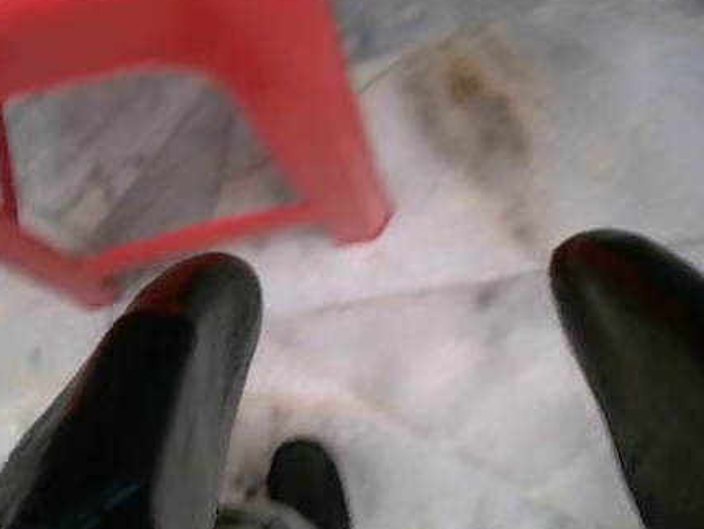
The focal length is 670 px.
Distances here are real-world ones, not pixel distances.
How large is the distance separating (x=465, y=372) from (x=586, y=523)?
173 millimetres

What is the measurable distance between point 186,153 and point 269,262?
146 mm

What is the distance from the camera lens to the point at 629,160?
26.32 inches

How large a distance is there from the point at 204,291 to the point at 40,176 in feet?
2.292

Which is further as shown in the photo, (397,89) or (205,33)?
(397,89)

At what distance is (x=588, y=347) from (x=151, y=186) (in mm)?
645

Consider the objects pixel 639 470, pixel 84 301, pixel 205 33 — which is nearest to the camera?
pixel 639 470

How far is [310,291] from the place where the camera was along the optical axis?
65.6 centimetres

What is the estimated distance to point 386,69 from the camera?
0.689 meters

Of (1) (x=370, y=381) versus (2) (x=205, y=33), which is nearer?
(2) (x=205, y=33)

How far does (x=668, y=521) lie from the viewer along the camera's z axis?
75 mm

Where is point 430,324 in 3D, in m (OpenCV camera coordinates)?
(0.076, 0.058, 0.647)

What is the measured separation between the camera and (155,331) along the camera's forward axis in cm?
7.1

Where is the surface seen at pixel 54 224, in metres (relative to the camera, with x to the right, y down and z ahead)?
(-0.312, -0.042, 0.688)

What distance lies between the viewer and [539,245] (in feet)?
2.153

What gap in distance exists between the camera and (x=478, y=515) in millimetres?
620

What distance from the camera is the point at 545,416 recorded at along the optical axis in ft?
2.069

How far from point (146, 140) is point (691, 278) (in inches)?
26.62

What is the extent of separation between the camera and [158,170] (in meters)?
0.687

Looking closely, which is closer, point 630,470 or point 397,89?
point 630,470

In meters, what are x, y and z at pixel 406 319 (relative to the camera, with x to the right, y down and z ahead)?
(0.052, 0.053, 0.649)

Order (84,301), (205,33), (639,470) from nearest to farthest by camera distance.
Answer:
1. (639,470)
2. (205,33)
3. (84,301)
